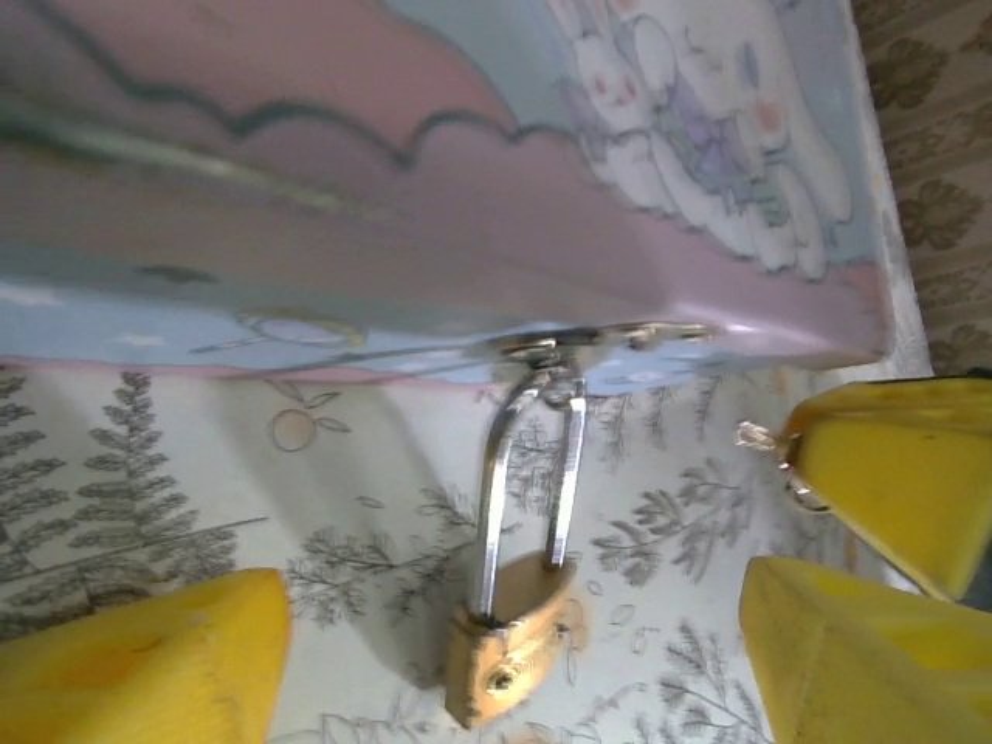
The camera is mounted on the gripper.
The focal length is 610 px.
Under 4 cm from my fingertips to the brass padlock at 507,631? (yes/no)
yes
